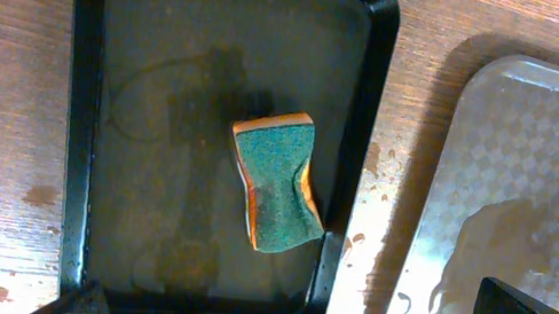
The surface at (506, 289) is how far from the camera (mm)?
Depth: 81 mm.
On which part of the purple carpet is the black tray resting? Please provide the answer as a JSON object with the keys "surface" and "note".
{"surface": "brown wood-grain surface", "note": "The black tray is not resting on a purple carpet; it is on a brown surface with a wood-grain appearance."}
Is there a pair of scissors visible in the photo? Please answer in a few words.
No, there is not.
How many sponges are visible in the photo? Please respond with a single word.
One
